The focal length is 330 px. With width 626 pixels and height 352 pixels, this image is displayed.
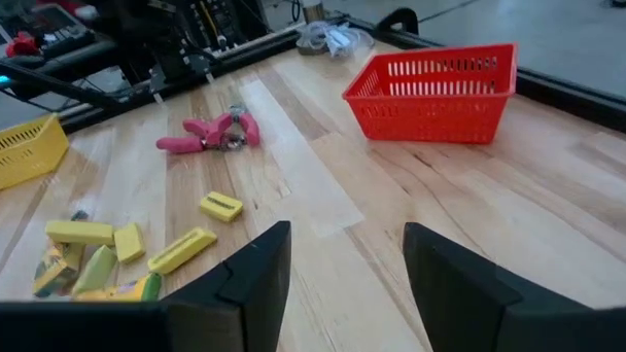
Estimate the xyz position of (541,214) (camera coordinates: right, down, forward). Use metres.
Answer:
(0.164, 0.028, 0.236)

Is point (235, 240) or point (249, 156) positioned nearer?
point (235, 240)

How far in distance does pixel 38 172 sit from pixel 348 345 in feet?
1.82

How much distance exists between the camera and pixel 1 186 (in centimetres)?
50.9

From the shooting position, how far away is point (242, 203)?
321 millimetres

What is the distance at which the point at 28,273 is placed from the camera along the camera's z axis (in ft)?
1.09

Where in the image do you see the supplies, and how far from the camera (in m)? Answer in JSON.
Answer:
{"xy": [221, 206], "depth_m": 0.323}

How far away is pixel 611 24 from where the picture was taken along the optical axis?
2264 mm

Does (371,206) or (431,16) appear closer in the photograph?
(371,206)

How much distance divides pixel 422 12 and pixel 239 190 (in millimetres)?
3557

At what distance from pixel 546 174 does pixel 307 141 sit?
24.0 cm

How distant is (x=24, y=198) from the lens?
1.544 ft

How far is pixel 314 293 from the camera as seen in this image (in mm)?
234

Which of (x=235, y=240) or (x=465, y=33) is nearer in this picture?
(x=235, y=240)

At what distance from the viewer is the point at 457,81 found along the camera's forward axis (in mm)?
377

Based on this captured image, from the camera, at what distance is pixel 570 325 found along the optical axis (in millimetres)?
44

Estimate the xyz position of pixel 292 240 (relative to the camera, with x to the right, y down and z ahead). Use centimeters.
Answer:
(-1.7, 5.4, 27.9)

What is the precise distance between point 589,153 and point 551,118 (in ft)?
0.20
